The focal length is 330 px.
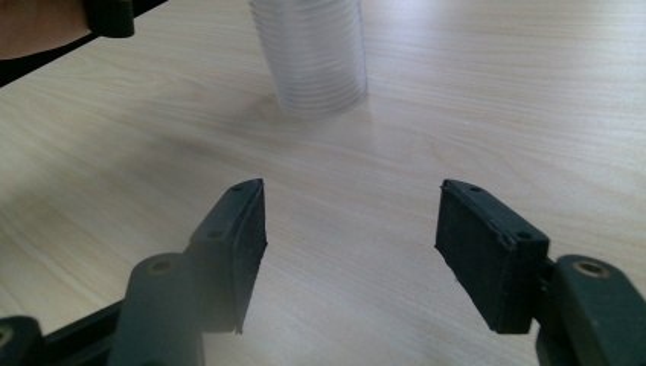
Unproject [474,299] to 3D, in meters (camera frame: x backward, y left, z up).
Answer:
(-0.084, -0.039, -0.030)

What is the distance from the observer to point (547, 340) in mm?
67

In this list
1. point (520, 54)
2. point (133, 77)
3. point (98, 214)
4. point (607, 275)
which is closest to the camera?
point (607, 275)

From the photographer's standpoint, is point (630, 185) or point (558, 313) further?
point (630, 185)

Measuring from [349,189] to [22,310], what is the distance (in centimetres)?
18.2

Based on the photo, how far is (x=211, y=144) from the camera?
240 millimetres

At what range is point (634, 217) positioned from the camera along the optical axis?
14.6cm

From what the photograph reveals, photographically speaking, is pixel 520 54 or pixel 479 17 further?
pixel 479 17

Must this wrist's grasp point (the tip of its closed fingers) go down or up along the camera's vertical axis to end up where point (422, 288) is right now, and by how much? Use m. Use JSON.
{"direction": "down", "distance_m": 0.039}

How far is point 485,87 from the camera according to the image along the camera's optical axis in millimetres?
228

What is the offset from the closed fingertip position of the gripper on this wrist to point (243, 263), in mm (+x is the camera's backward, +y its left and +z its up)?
(34, 28, -12)

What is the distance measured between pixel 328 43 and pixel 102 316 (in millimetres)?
184

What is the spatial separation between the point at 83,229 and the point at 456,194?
0.714 ft

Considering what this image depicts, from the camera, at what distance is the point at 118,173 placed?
0.775 ft

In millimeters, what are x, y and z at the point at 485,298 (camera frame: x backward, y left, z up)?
(-79, -39, -28)

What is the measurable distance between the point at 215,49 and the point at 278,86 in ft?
0.538

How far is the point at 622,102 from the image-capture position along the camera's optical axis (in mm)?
195

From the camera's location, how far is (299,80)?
0.218 m

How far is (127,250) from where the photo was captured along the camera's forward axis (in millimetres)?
185

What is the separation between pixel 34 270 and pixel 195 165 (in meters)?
0.106

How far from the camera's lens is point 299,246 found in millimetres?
167

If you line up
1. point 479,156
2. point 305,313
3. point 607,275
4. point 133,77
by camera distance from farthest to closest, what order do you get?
1. point 133,77
2. point 479,156
3. point 305,313
4. point 607,275

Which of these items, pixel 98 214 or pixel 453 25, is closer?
pixel 98 214

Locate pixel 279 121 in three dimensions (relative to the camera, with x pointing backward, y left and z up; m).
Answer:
(-0.243, 0.031, 0.045)

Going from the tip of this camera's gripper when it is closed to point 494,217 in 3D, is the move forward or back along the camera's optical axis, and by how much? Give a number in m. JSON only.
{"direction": "back", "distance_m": 0.035}

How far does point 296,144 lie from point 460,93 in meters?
0.119

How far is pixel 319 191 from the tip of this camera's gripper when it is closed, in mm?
78
